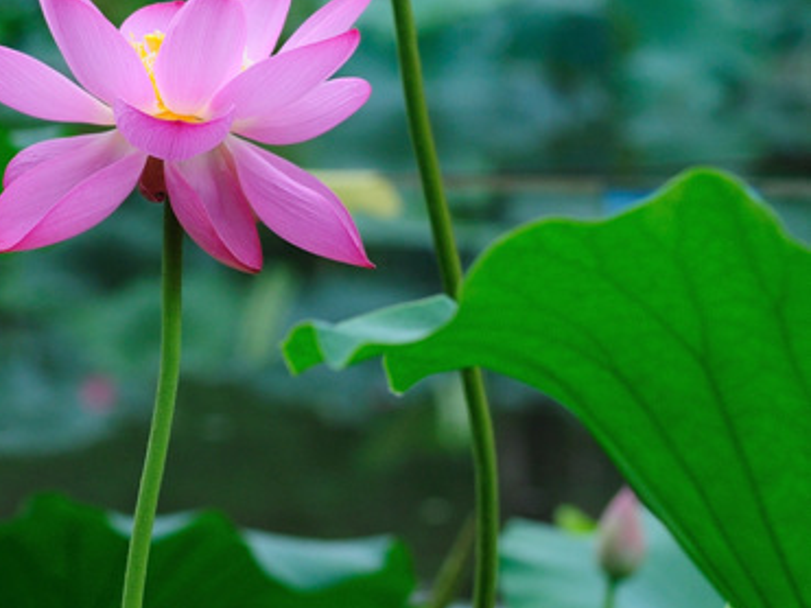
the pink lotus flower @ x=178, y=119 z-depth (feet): 4.5
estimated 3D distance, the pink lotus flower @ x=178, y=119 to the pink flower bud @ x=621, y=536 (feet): 2.6
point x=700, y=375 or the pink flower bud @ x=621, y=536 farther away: pink flower bud @ x=621, y=536
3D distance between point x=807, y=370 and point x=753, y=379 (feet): 0.1
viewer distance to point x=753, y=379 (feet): 4.9
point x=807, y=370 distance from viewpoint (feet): 4.9
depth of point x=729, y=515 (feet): 5.0
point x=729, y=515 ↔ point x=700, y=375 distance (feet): 0.3
